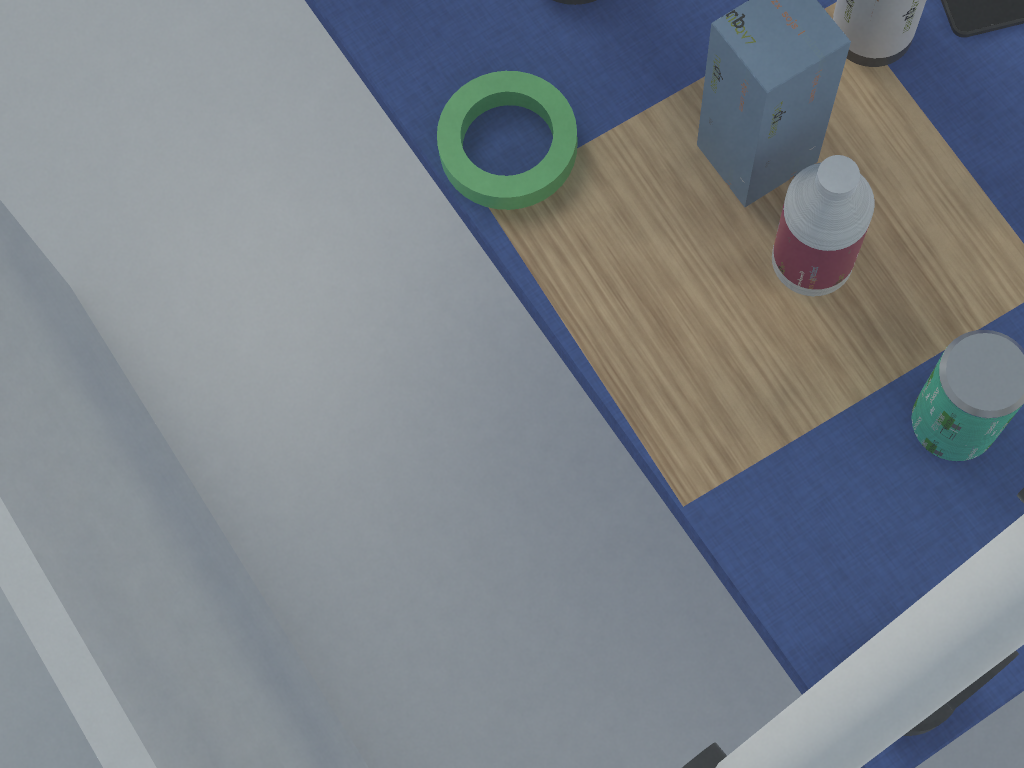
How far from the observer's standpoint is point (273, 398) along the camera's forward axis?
2249mm

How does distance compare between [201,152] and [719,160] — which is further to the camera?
[201,152]

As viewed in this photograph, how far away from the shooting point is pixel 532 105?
55.47 inches

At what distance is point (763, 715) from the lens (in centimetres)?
208.9

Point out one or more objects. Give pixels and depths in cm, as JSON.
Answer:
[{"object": "can", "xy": [970, 395], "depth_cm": 119.7}]

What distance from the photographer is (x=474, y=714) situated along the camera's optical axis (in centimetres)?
210.7

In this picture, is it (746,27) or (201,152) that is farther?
(201,152)

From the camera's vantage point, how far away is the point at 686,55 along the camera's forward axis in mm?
1428

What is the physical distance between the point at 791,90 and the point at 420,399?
3.589 ft

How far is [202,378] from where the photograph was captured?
2263mm

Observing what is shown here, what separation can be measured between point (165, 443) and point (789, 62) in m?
1.219

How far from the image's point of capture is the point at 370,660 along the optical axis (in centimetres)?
213.4

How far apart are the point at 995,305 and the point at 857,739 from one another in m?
0.644

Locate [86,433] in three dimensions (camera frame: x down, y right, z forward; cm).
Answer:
(3.9, -33.5, 134.0)

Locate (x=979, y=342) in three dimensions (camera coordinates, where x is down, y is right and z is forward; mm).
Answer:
(-30, 332, 1209)

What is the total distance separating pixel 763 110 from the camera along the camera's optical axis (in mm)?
1220

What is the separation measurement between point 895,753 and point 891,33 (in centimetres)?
56.5

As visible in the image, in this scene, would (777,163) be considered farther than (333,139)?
No
